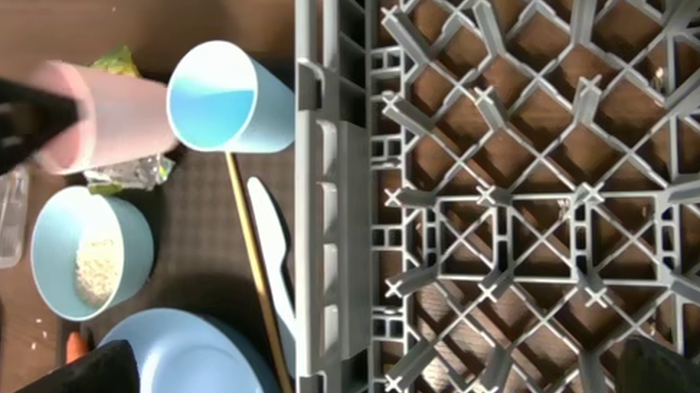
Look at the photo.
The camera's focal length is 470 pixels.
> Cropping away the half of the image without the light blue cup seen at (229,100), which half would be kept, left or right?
left
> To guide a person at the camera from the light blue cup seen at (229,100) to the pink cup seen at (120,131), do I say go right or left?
left
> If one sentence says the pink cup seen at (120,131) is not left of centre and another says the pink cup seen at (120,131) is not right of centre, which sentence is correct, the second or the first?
the second
